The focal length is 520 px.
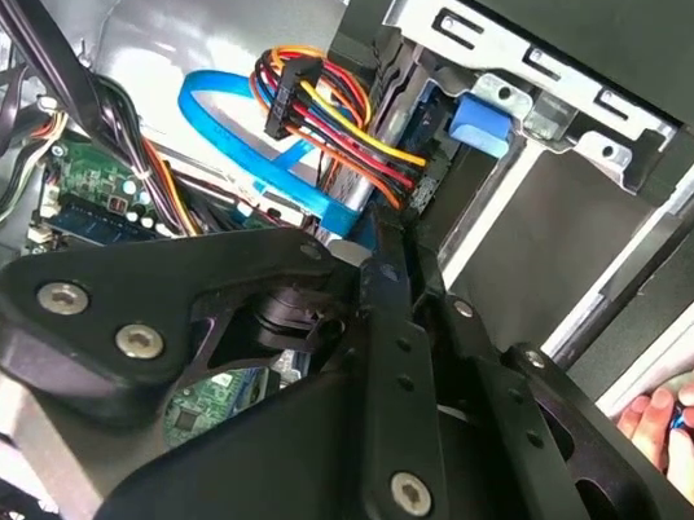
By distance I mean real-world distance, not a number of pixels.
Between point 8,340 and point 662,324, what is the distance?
0.168 m

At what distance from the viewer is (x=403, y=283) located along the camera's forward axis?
116 millimetres

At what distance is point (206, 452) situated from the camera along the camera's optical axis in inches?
2.48

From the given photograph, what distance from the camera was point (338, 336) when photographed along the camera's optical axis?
0.374 ft

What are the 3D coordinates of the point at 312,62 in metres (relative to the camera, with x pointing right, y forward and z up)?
(-0.010, 0.151, 0.057)

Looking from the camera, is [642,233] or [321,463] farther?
[642,233]

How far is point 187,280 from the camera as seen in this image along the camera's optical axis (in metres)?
0.084

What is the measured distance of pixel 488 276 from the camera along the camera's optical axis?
27.6 cm

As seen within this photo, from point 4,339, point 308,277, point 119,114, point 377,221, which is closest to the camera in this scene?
point 4,339

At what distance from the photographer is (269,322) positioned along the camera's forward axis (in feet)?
0.354

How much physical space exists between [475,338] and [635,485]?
41 millimetres

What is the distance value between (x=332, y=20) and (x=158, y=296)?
240mm

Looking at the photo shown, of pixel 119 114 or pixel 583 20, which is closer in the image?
pixel 583 20

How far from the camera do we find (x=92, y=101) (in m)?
0.191

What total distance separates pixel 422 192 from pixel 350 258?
0.038 metres

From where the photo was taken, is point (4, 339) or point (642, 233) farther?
point (642, 233)

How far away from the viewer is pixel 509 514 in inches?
2.79

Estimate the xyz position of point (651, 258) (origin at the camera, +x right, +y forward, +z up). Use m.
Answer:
(0.091, 0.149, 0.001)

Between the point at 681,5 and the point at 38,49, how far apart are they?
0.183m

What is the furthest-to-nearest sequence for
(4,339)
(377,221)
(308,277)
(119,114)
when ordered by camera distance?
(119,114) → (377,221) → (308,277) → (4,339)

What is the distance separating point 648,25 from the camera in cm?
11.7

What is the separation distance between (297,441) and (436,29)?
100 mm

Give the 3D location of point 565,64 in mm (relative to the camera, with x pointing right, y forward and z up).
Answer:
(54, 125, 48)
